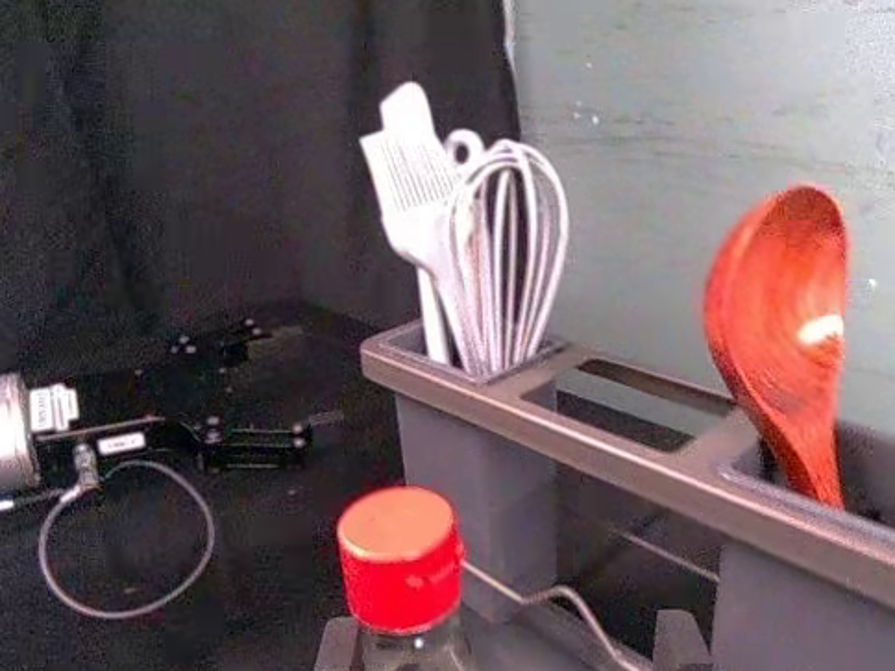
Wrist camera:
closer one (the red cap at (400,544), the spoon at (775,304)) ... the red cap
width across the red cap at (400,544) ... 3.0 centimeters
